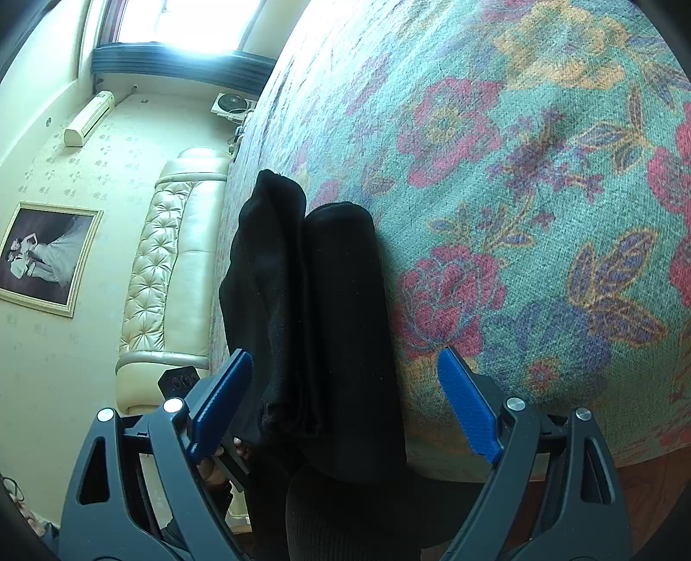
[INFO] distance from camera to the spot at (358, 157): 0.21 metres
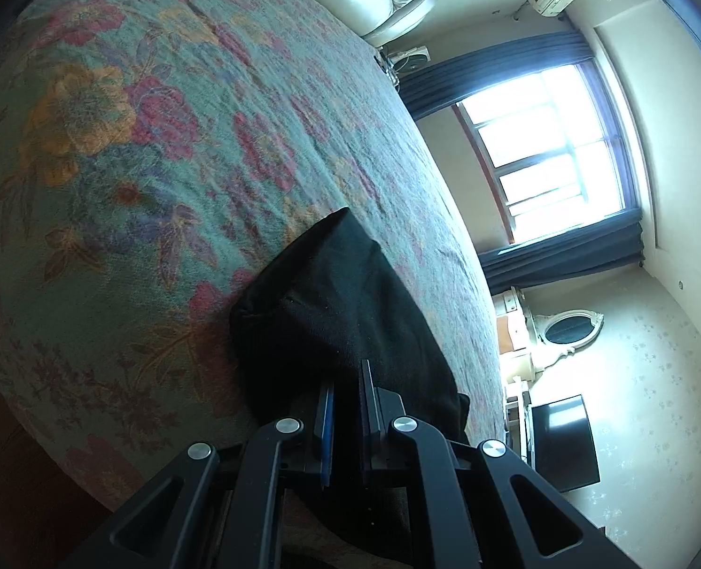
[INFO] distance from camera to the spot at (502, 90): 2.35 metres
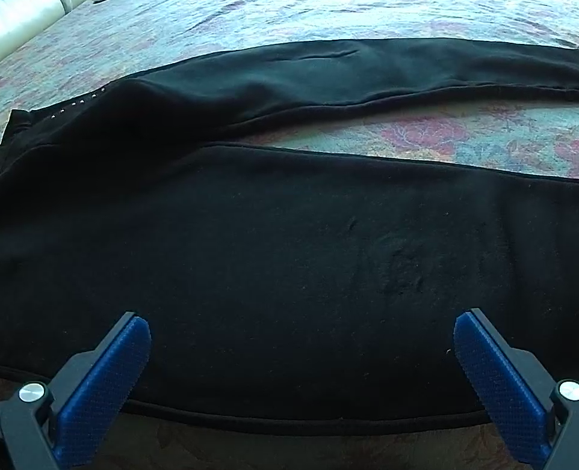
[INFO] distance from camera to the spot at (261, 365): 0.17 metres
